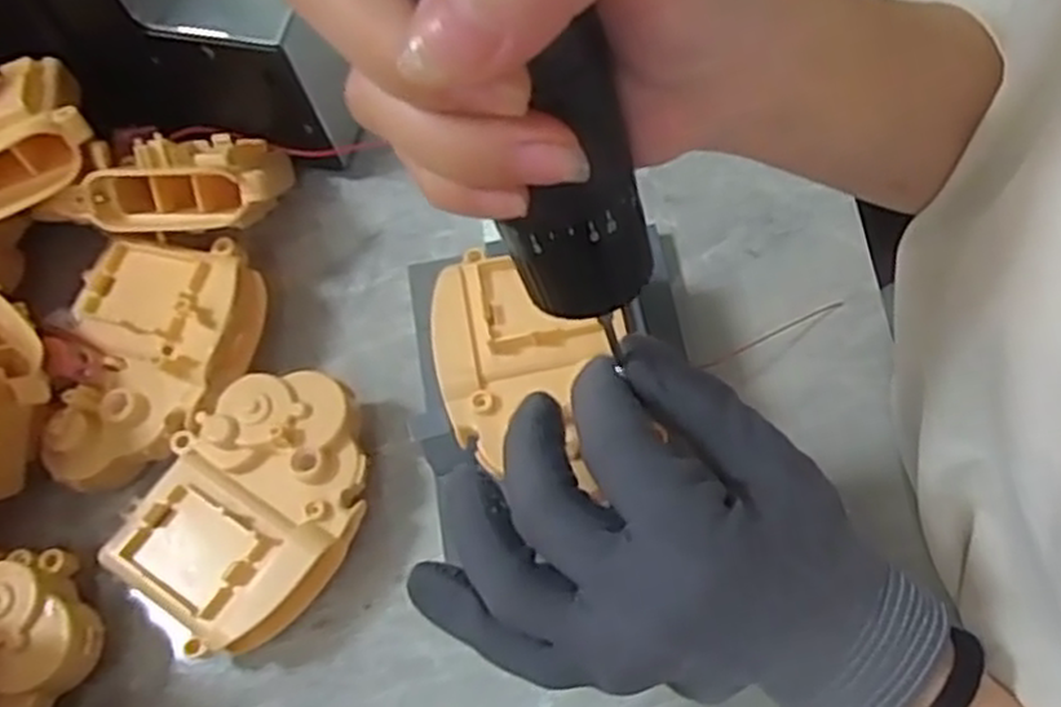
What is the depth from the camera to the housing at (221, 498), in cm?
32.9
